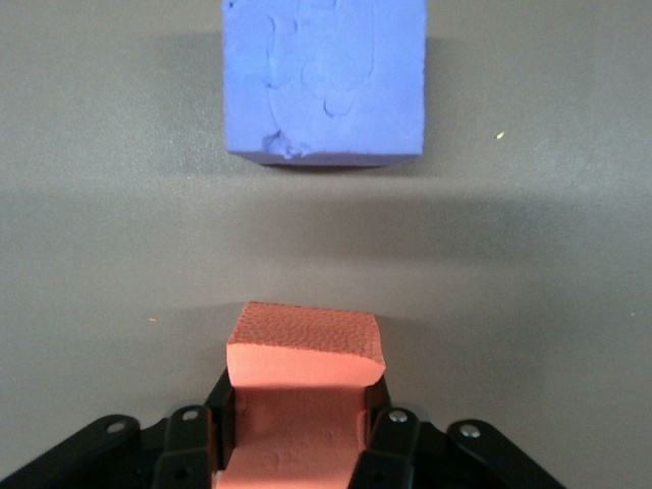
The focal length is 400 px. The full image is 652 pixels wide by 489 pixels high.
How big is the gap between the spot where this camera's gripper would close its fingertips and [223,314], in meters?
0.056

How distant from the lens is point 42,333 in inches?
7.37

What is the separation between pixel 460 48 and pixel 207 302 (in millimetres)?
163

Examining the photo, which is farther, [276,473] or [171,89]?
[171,89]

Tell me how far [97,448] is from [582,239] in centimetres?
20.7

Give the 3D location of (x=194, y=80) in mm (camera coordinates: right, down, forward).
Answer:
(-59, -74, 173)

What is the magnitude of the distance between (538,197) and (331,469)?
0.486 feet

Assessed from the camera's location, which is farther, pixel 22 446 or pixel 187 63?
pixel 22 446

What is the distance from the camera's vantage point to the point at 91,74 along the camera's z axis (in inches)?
6.74

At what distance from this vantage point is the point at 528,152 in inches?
7.10

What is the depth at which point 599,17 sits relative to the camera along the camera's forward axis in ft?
0.566

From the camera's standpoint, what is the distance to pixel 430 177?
181 millimetres

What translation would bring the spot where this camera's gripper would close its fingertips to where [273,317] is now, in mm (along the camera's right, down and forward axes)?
(-13, -33, 2)

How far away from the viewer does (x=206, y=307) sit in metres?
0.187

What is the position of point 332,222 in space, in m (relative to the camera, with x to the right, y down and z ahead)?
(0.002, -0.012, 0.183)

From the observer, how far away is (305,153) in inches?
4.91

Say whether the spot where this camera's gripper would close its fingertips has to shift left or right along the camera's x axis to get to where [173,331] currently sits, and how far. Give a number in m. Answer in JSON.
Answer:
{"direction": "left", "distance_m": 0.064}

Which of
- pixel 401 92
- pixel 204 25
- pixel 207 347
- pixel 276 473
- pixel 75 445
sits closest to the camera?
pixel 75 445

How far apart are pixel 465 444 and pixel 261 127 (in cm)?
10.7

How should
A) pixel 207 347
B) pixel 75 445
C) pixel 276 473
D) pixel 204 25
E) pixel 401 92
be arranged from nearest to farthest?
pixel 75 445
pixel 401 92
pixel 276 473
pixel 204 25
pixel 207 347

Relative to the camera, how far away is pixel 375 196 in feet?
0.596

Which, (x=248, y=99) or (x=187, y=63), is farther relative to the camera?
(x=187, y=63)

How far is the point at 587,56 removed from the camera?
17.5cm

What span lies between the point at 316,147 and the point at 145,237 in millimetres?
104

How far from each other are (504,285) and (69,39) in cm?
22.5

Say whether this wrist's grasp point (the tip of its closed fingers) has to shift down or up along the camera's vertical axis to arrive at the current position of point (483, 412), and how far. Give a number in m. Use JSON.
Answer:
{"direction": "down", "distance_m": 0.020}

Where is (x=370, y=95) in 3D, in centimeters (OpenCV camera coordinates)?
(1.3, -4.7, 12.1)
